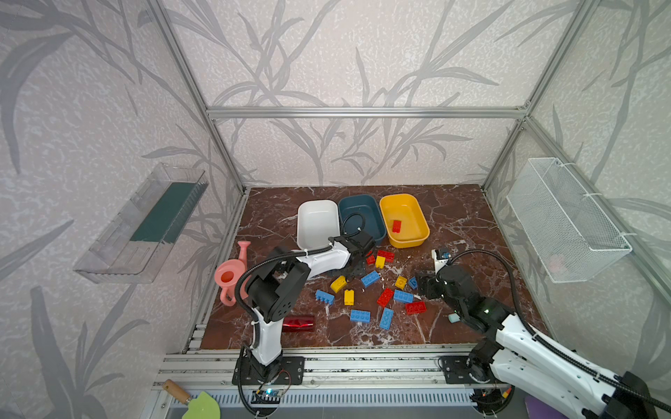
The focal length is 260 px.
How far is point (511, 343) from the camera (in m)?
0.528
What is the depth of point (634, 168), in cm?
62.5
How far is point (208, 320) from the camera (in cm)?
84.6
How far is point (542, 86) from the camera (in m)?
0.875
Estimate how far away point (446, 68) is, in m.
0.865
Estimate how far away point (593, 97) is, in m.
0.725
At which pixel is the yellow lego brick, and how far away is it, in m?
(348, 295), 0.870 m
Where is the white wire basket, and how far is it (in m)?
(571, 244), 0.777 m
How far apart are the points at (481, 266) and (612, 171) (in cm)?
47.3
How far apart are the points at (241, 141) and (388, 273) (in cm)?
80.2
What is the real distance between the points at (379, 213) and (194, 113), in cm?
77.8
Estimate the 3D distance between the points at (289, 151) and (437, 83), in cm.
64.0
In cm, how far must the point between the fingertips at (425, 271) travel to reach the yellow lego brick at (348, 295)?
26.6
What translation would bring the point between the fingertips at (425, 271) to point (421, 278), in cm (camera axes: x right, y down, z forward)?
-3.6, -0.2, -9.4
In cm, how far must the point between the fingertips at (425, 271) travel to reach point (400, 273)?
14.0
